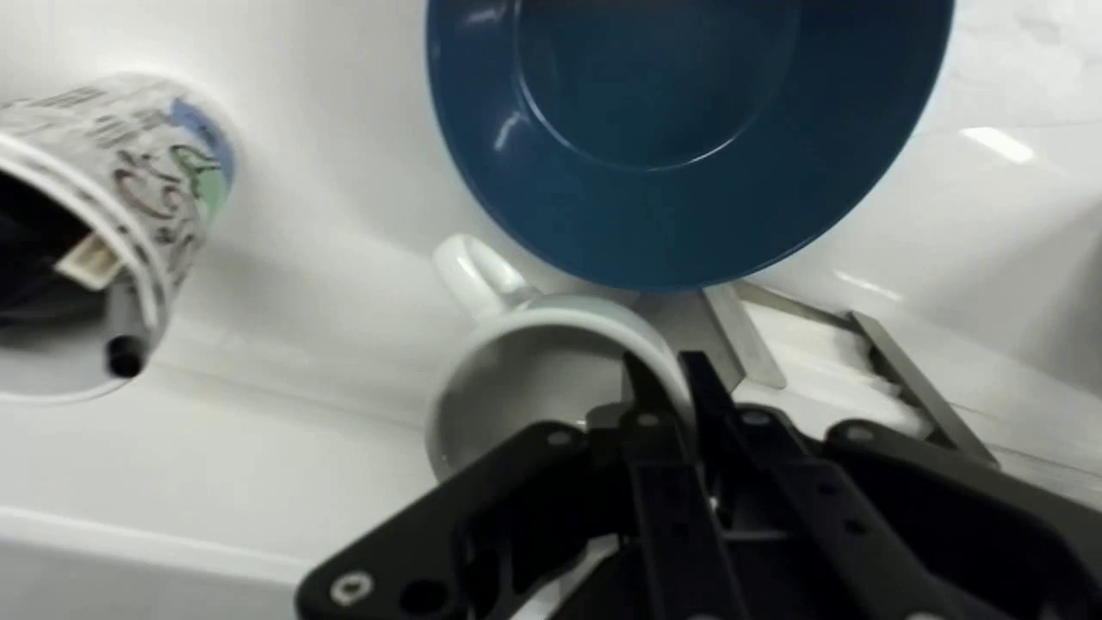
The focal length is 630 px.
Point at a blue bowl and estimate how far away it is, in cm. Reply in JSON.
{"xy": [675, 130], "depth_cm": 28.9}
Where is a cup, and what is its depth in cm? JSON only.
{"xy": [116, 147], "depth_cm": 19.8}
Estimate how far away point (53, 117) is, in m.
0.194
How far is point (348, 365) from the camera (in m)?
0.359
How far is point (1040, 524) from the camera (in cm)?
9.5
